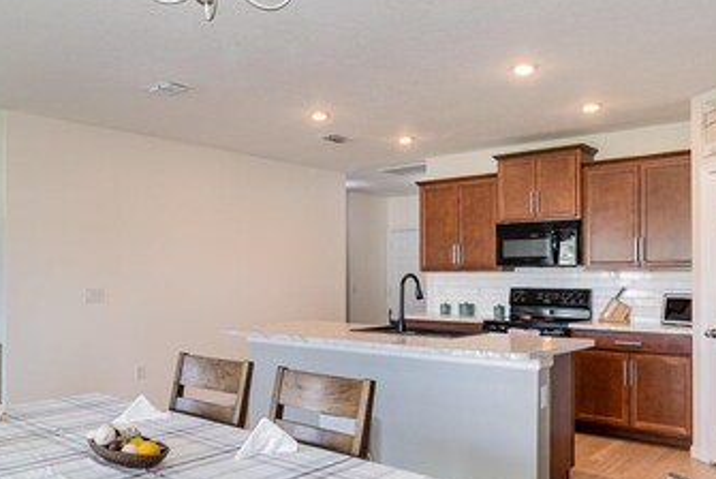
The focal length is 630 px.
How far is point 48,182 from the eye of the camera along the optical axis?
4.85m

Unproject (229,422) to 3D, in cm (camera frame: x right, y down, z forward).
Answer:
(-51, 72, 236)

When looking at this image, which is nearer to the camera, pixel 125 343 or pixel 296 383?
pixel 296 383

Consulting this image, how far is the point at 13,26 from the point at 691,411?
16.6 feet

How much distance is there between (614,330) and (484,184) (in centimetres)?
187

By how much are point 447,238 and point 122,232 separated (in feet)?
10.3

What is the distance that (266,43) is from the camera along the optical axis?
11.5 ft

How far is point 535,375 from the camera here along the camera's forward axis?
10.2 ft

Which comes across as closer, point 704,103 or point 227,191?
point 704,103

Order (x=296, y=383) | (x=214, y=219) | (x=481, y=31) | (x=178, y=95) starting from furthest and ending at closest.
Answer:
(x=214, y=219) > (x=178, y=95) > (x=481, y=31) > (x=296, y=383)

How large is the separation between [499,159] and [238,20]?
346 cm

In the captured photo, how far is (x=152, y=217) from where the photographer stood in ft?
18.4

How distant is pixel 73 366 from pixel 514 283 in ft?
13.6

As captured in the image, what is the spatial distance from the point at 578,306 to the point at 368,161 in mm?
2653

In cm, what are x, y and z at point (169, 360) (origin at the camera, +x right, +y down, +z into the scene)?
(-176, 113, 562)

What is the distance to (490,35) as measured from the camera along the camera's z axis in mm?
3499

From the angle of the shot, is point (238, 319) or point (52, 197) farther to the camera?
point (238, 319)

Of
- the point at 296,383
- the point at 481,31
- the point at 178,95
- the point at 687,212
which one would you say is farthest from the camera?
the point at 687,212

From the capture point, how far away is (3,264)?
453cm

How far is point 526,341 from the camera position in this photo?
3.43m

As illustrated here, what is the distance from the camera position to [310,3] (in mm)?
3032

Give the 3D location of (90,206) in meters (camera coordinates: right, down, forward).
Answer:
(-2.25, -0.27, 5.13)

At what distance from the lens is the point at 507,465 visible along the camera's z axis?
3.19 metres
